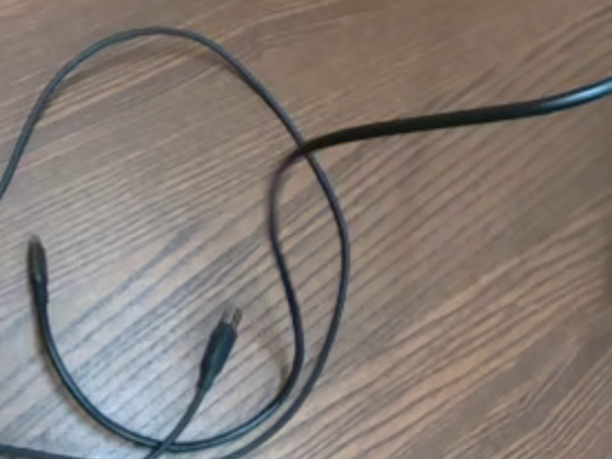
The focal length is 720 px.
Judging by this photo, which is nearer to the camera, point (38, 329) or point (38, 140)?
point (38, 329)

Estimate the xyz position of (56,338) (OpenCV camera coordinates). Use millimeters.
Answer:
(-131, 57, 368)

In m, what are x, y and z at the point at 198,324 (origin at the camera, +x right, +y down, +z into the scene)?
(-0.060, 0.053, 0.396)

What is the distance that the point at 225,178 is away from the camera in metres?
0.438

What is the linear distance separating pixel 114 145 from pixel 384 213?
0.567 feet

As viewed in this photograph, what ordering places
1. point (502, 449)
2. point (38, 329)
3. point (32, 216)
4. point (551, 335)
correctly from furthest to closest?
1. point (551, 335)
2. point (502, 449)
3. point (32, 216)
4. point (38, 329)

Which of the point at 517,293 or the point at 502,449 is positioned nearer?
the point at 502,449

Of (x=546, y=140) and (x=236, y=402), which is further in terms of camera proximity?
(x=546, y=140)

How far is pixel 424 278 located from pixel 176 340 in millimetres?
162

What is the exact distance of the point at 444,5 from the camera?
55.7 cm

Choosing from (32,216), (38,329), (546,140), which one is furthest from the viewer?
(546,140)

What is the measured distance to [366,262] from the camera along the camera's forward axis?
0.446 meters

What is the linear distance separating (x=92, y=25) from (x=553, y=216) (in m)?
0.331

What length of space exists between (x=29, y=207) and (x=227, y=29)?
7.12 inches

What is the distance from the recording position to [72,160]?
0.411 meters

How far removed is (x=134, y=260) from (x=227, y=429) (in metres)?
0.107

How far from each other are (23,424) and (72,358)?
41 millimetres

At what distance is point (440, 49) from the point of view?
1.763 feet

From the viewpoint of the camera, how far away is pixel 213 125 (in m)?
0.451

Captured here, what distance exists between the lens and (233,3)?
0.494m

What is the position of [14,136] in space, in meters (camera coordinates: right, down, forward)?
(-0.167, -0.053, 0.406)

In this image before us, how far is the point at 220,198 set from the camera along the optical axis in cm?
43.2

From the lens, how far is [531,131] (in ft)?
1.749
